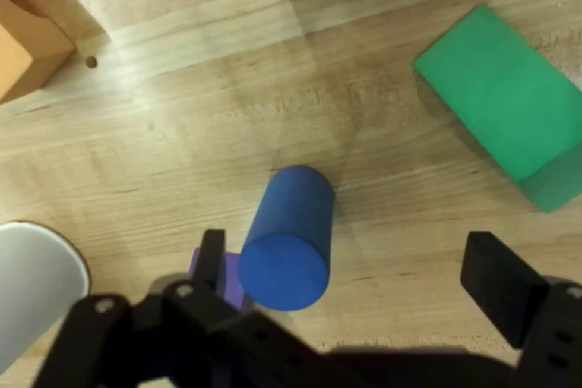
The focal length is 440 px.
The breadth of the blue cylinder is about 3.6 cm.
Taking depth into account, the blue cylinder at <285, 256> and the green prism at <543, 131> are 10.6 cm apart.
